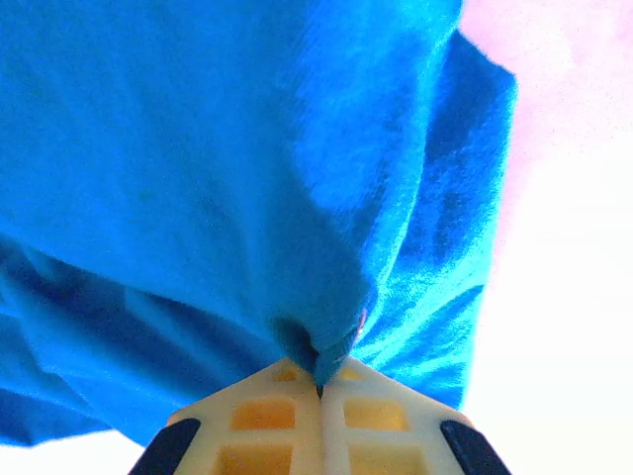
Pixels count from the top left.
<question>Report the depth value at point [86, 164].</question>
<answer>127 mm</answer>
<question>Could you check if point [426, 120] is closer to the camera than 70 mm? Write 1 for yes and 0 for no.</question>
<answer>0</answer>
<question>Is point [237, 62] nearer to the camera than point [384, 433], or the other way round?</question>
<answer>point [384, 433]</answer>
